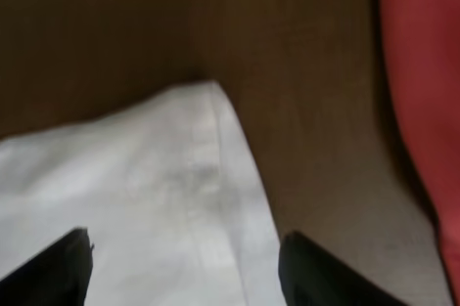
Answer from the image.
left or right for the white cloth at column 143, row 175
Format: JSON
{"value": "left"}
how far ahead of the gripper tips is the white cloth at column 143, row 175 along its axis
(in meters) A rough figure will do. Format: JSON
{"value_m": 0.08}
